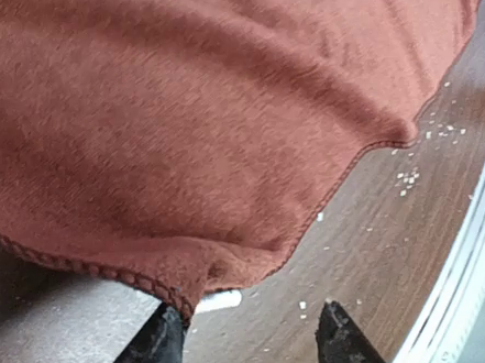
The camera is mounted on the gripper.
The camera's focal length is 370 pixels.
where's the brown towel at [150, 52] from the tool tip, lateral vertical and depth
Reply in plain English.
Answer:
Head 42 mm to the left, 54 mm up and 86 mm forward.
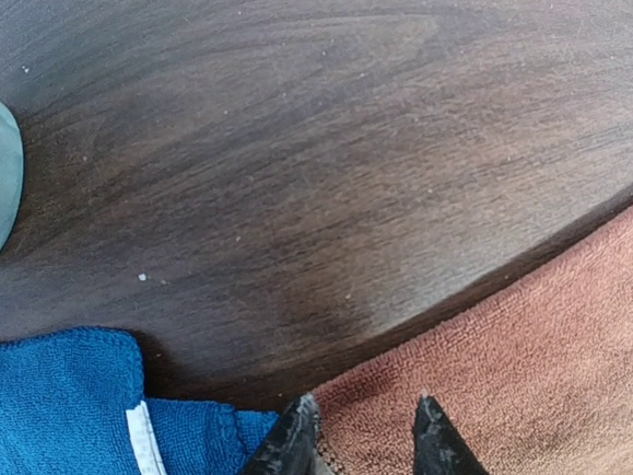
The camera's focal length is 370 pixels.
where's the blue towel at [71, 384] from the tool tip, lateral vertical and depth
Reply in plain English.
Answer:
Head 99 mm to the left, 1 mm down and 4 mm back.
